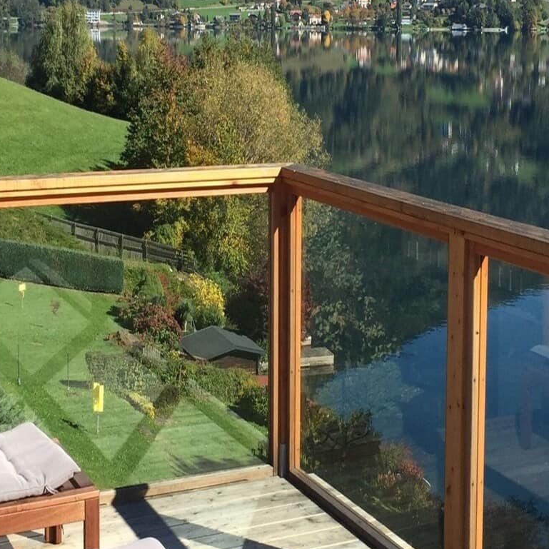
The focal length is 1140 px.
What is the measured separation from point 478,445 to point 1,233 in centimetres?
186

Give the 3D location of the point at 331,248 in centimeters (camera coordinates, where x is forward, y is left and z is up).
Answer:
(422, -21, 10)

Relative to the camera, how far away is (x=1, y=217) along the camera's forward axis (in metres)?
4.04

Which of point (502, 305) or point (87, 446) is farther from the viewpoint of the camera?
point (87, 446)

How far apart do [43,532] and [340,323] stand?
1258mm

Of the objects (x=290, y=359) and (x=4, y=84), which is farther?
(x=4, y=84)

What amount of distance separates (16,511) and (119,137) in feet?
187

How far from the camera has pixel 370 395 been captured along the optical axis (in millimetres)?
3925

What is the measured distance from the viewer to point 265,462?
4.62 metres

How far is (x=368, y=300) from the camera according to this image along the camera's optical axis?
4035 millimetres

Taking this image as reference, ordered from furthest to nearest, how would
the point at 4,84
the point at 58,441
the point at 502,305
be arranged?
the point at 4,84
the point at 58,441
the point at 502,305

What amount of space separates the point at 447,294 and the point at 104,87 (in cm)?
6758

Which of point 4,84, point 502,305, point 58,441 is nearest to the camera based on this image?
point 502,305

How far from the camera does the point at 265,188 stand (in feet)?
14.4

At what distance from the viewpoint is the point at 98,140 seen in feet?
190

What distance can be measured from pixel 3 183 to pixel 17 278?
0.35 metres

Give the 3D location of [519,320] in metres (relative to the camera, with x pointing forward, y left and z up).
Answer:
(3.08, -0.66, -0.12)

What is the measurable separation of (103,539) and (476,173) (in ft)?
212

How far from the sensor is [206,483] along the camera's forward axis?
4.45m

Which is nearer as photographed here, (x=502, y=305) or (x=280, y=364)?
(x=502, y=305)

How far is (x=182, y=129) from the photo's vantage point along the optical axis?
162ft

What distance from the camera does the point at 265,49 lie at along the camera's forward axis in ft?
228

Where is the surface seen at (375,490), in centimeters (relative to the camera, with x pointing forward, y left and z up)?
(396, -35, -74)
